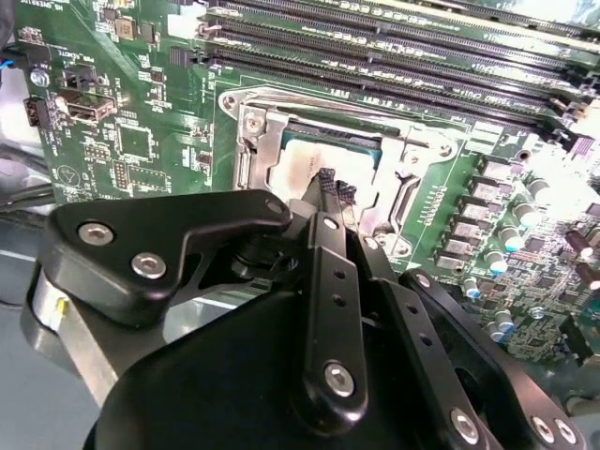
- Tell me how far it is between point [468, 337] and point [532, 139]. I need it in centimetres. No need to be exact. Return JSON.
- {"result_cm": 10}
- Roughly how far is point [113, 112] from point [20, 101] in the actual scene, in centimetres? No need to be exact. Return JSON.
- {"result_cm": 6}
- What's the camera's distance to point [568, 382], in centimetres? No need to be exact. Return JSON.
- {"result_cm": 20}
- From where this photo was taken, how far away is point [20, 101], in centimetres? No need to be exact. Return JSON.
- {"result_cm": 19}
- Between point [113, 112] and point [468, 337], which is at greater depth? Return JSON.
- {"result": "point [113, 112]"}
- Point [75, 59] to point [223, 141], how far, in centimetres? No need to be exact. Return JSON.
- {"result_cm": 7}
